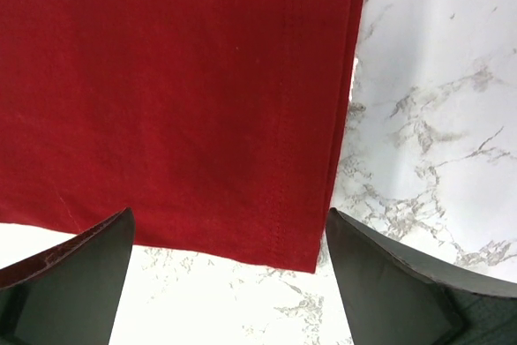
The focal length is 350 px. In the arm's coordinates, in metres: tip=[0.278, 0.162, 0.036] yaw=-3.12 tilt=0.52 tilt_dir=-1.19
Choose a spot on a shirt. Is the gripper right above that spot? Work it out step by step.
Shirt: pixel (155, 91)
Where the gripper would land: (238, 196)
Gap right in the image: about -0.037 m
Gap up in the image: about 0.050 m
Image right, in the arm's axes = (cos(yaw), sin(yaw)) = (cos(-3.12), sin(-3.12)) = (-1.000, -0.022)
Image up, in the arm's axes = (-sin(yaw), cos(yaw)) = (0.022, -1.000)
Move = gap right * image right + gap up * image up = -0.037 * (-1.000, -0.022) + 0.050 * (0.022, -1.000) = (0.038, -0.049) m
Goal = tip + move = (0.278, 0.162) + (0.038, -0.049) = (0.316, 0.113) m
Length of the move = sqrt(0.038^2 + (-0.049)^2) = 0.062 m
Lined up (within 0.02 m)? 0.062 >= 0.02, so no
